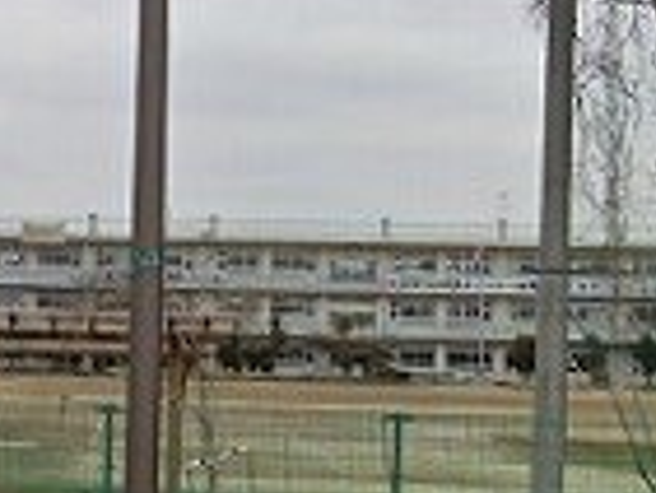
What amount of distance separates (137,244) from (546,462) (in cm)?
687

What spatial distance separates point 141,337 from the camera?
565cm

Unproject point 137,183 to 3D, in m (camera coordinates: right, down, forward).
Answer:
(-0.67, -0.22, 5.70)

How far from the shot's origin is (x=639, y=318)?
17.4 metres

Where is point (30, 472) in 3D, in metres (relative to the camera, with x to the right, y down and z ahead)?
(-4.45, 3.39, 23.95)

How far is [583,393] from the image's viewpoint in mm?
38562

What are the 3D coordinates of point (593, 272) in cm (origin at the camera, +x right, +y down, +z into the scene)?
(229, 24, 1526)

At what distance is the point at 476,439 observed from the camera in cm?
2008

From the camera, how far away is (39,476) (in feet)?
77.1

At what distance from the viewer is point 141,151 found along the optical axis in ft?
18.8

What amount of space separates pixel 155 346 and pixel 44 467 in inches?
775

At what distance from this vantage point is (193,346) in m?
13.3

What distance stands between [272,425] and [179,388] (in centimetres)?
1240

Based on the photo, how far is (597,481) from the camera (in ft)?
88.8

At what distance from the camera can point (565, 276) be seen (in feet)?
40.7

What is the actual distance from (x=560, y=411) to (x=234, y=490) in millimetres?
9868
